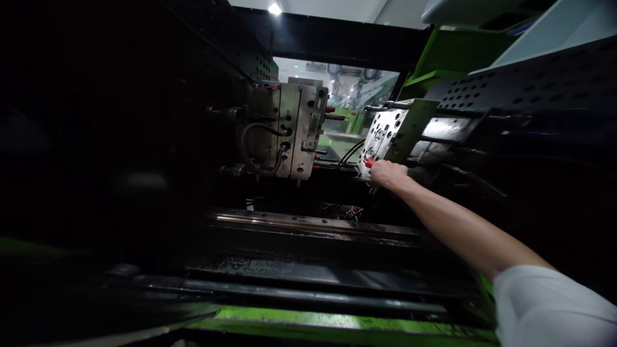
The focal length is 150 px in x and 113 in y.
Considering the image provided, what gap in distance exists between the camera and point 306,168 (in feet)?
1.65

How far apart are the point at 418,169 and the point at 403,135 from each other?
26.3 centimetres

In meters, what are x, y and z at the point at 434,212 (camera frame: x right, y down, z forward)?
(0.220, 0.087, 0.258)

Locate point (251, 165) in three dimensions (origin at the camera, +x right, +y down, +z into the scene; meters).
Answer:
(-0.155, -0.035, 0.428)

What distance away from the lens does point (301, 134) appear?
0.44m

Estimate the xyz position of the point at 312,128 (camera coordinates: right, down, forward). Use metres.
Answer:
(0.017, -0.167, 0.410)

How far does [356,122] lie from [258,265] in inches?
116.28

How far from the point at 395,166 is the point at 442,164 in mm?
239

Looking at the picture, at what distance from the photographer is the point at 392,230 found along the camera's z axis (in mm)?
401

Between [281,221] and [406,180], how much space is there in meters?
0.32

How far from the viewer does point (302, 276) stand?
0.40 m

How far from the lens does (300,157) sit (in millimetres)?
481

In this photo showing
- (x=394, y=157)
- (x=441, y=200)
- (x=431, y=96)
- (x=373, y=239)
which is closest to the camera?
(x=441, y=200)

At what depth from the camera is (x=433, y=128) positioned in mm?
537

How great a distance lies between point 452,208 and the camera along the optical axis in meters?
0.25

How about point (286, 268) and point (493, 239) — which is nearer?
point (493, 239)

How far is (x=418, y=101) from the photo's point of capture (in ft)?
1.22

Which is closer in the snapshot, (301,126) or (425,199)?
(425,199)

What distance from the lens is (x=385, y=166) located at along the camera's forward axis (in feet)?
1.24

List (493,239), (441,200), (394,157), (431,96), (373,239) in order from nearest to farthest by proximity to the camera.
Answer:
(493,239), (441,200), (373,239), (394,157), (431,96)

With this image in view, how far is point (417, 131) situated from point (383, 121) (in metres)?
0.13

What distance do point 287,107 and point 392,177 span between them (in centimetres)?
34.7
